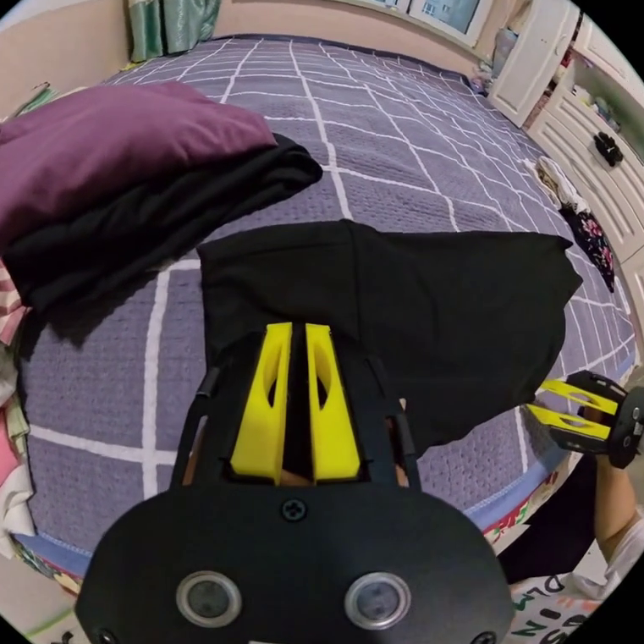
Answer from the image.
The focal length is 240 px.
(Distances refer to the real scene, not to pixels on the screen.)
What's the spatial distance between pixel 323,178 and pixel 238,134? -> Estimated: 0.118 meters.
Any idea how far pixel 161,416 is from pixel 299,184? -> roughly 0.253 meters
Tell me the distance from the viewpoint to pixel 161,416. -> It's about 0.131 meters away.
